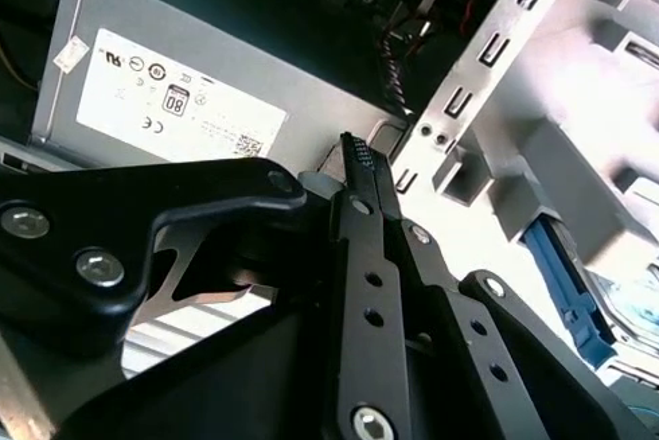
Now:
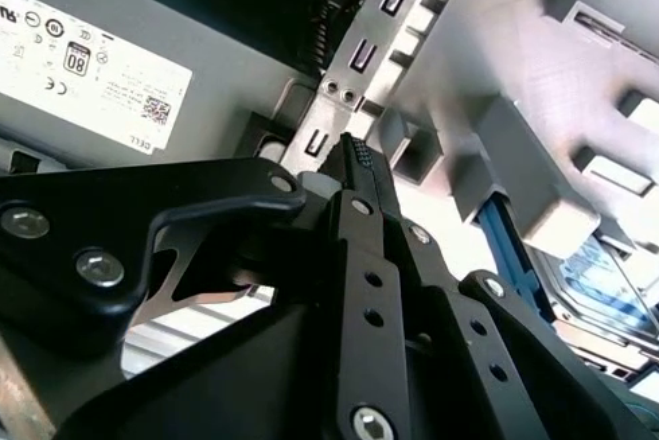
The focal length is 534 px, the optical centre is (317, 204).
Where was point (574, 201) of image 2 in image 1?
[638, 231]
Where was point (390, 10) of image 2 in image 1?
[488, 61]
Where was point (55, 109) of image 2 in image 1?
[150, 146]
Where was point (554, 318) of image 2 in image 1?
[614, 340]
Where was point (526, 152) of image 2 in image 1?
[581, 179]
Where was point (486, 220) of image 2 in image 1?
[533, 240]
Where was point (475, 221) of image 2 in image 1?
[521, 241]
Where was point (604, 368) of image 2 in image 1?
out of view
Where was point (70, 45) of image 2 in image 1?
[170, 87]
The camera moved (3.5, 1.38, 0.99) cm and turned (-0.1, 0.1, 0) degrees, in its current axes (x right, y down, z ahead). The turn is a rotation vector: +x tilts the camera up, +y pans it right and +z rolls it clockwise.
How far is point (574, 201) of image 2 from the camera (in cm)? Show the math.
In image 1: (638, 231)
Lens distortion: small
With the camera's turn undone = (638, 231) rotated by (0.1, -0.1, 0) degrees = (637, 230)
Parallax in x = 637 - 574 = 63 px
Pixels from centre = 637 - 317 = 320 px
Depth = (focal length * move right - pixels from centre * move ahead) / parallax = (534 * 3.5 - 320 * 0.99) / 63 = (1869 - 316.8) / 63 = 1552.2 / 63 = 24.6 cm
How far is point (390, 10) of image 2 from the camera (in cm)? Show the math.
In image 1: (488, 61)
Lens distortion: small
With the camera's turn undone = (488, 61) rotated by (0.1, -0.1, 0) degrees = (487, 60)
Parallax in x = 487 - 390 = 97 px
Pixels from centre = 487 - 317 = 170 px
Depth = (focal length * move right - pixels from centre * move ahead) / parallax = (534 * 3.5 - 170 * 0.99) / 97 = (1869 - 168.3) / 97 = 1700.7 / 97 = 17.5 cm
